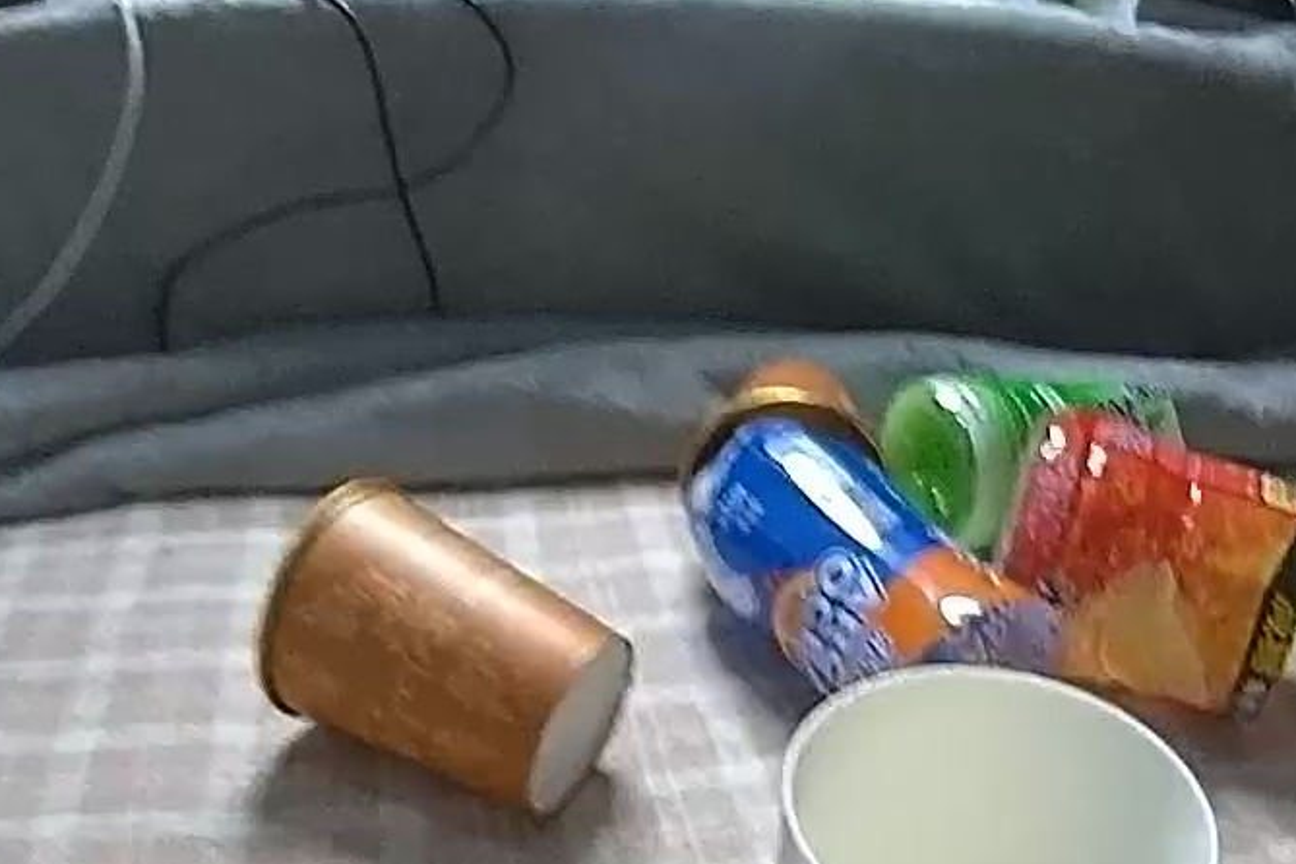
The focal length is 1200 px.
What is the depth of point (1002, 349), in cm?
50.7
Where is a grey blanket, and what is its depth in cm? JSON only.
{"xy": [427, 403], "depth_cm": 45.8}
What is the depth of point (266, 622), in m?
0.307
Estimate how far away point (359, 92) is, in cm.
43.5
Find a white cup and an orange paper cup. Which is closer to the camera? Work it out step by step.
White cup: at (932, 797), depth ≈ 22.3 cm
Orange paper cup: at (405, 638), depth ≈ 29.9 cm
Comparison: 22.3 < 29.9
Closer to the camera: white cup
